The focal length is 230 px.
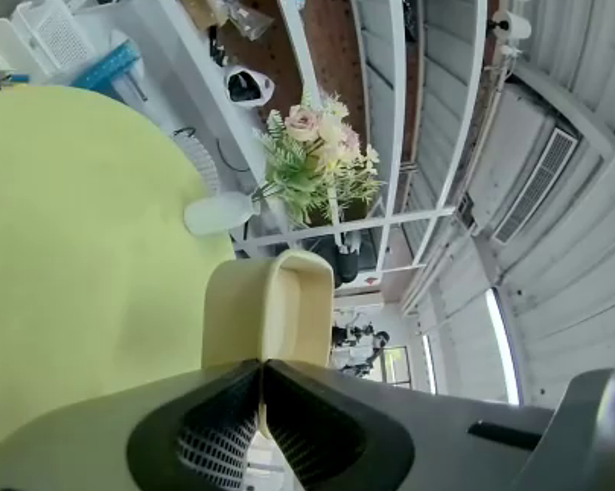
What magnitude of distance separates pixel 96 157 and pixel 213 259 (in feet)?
0.991

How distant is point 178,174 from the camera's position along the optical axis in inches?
14.79

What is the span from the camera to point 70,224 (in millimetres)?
163

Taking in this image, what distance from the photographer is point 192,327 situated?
0.349 m

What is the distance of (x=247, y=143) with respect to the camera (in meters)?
1.265

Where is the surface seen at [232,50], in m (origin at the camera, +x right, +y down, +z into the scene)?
(-0.464, -1.394, 1.295)

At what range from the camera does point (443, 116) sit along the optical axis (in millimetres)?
1452

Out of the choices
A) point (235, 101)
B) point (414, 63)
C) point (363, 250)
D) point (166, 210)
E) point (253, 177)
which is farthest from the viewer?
point (363, 250)

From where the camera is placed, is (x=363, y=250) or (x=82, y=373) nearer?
(x=82, y=373)

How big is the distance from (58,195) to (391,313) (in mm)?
5939

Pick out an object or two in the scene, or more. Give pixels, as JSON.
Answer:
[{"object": "container", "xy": [283, 312]}]

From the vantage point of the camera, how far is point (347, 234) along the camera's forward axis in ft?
8.684

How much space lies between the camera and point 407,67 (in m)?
1.517

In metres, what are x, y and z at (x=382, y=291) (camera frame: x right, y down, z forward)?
(1.821, 1.077, 5.509)

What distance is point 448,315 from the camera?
165.19 inches

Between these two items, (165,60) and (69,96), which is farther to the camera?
(165,60)

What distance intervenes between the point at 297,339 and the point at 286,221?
190.6 centimetres

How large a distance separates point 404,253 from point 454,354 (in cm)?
231.6
